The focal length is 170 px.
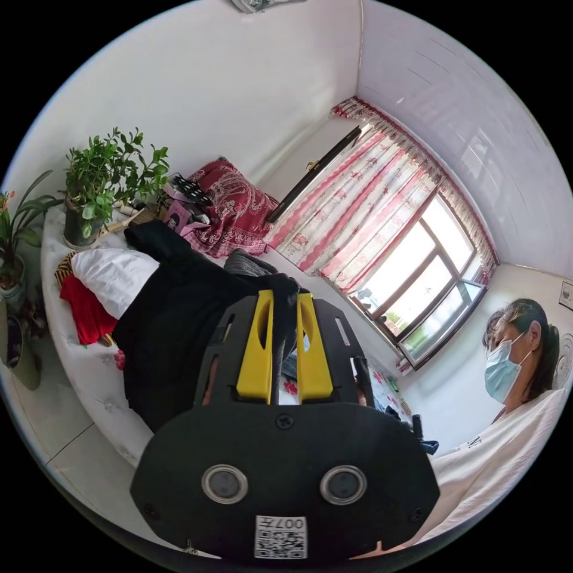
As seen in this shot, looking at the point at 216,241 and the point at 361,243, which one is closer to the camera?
the point at 216,241

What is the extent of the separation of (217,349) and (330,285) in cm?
207.4

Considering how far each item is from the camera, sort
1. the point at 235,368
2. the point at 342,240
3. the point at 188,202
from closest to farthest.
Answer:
the point at 235,368
the point at 188,202
the point at 342,240

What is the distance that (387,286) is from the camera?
2127 mm

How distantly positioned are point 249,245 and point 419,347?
9.342 feet

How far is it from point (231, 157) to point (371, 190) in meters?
1.672

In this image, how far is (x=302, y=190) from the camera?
169.7 cm

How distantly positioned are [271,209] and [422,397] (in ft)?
10.365

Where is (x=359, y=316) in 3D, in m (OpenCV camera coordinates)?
(0.952, 0.345, 2.133)

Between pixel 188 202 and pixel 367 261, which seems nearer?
pixel 188 202

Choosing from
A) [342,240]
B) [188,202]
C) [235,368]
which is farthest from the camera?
[342,240]

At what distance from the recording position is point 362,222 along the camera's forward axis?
1.855m

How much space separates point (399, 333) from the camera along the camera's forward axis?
222.3 centimetres

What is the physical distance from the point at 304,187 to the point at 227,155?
893mm

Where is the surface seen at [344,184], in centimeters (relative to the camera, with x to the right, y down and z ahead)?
(69.0, -131.1, 175.1)

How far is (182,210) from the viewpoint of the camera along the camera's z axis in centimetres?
93.5

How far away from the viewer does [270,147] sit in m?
1.549

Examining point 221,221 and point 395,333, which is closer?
point 221,221

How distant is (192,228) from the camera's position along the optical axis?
101.7cm

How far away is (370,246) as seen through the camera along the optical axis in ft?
6.345

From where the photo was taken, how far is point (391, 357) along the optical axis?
2.067 meters

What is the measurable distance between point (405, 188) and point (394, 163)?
0.386 m

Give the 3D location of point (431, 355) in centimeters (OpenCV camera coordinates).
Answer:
(214.2, 96.5, 185.3)
